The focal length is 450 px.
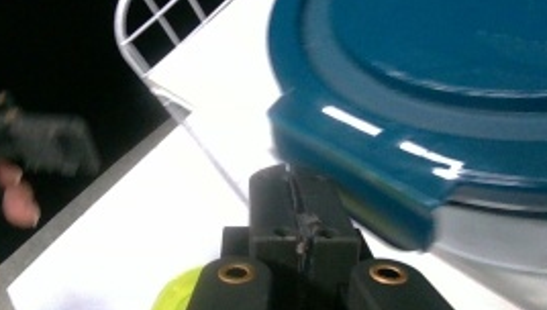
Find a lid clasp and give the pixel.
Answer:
(362,168)

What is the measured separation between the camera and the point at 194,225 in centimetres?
46.2

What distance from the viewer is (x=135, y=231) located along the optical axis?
49.1 centimetres

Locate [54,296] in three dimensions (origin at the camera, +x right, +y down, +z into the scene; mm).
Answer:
(-247, 160, 474)

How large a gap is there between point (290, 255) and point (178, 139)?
502 mm

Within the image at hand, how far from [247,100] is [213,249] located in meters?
0.24

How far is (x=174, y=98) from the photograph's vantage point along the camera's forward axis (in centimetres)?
26.6

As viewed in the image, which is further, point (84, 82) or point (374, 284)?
point (84, 82)

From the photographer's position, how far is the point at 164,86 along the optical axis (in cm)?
27.3

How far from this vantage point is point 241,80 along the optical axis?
244 millimetres

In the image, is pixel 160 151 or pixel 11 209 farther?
pixel 160 151

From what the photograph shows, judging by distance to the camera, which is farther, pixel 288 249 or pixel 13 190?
pixel 13 190

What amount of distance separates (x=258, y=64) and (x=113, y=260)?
328mm

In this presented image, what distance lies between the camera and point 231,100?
0.771 feet

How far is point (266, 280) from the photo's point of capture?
70 mm

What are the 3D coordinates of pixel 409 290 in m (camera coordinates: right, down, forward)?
(0.021, 0.021, 0.069)

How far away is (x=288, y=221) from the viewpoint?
8.7 cm

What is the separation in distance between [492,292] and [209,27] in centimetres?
26.1
